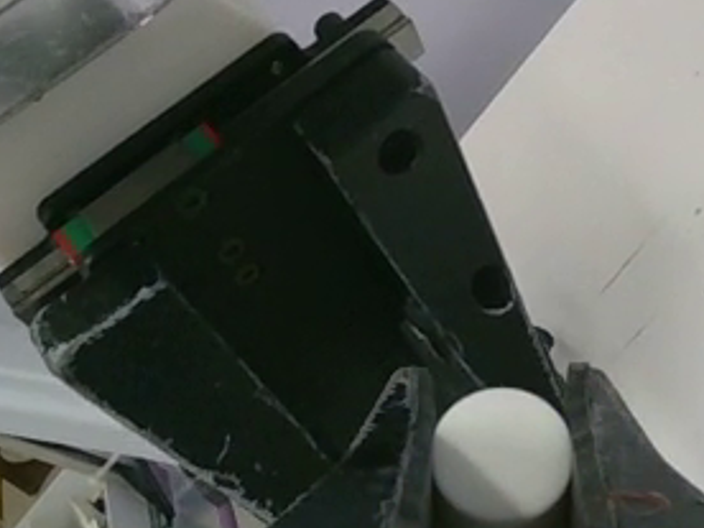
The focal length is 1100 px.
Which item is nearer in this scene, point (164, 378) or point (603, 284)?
point (164, 378)

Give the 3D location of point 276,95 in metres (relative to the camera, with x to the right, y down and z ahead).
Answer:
(-0.011, -0.027, 0.180)

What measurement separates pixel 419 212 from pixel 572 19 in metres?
0.566

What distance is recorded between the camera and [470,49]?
2.527ft

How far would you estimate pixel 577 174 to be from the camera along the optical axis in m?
0.637

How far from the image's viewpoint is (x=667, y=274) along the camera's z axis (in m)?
0.548

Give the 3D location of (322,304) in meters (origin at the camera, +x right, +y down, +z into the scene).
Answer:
(-0.004, 0.007, 0.200)

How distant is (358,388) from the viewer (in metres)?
0.210

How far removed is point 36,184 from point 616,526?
0.390 ft

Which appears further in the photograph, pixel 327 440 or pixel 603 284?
pixel 603 284

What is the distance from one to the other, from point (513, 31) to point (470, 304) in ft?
1.997

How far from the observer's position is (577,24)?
0.704m

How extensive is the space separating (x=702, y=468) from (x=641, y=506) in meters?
0.416

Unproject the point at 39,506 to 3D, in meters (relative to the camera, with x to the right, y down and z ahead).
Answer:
(-0.233, 0.184, 0.885)

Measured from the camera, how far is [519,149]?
2.273ft

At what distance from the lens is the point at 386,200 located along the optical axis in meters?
0.181

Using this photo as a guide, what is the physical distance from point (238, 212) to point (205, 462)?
4.2 centimetres

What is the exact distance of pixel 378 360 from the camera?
21.0 centimetres

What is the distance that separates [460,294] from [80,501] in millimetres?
717

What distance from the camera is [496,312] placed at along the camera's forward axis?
0.637 feet
